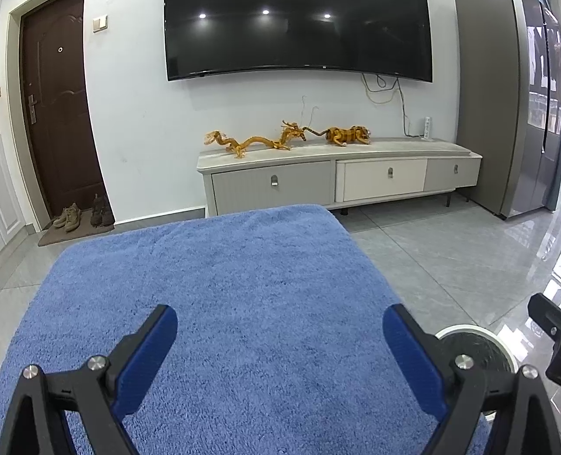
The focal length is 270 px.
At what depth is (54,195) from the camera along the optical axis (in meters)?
1.63

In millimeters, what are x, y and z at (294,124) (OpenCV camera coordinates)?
(76, -544, 1346)

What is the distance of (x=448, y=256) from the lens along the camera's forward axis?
1.18 metres

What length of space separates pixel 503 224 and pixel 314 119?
1499mm

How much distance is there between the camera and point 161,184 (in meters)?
1.41

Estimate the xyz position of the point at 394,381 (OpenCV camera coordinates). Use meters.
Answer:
(0.117, 0.157, 0.224)

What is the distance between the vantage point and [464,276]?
1.04 meters

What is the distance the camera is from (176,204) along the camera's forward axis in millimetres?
1481

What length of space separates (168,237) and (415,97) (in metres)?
1.77

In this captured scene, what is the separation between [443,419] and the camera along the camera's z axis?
50mm

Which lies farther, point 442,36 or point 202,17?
point 442,36

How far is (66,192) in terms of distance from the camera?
166.0 cm

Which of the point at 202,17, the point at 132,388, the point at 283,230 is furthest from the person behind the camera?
the point at 202,17

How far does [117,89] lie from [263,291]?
136.2 cm

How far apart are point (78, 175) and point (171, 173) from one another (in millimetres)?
1004

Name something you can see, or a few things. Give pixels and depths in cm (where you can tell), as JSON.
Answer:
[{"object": "bin", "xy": [476, 342]}, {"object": "brown door", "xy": [57, 111]}, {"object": "blue towel-covered table", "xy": [214, 285], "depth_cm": 37.4}]

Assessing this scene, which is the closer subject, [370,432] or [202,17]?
[370,432]

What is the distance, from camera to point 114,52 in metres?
0.97
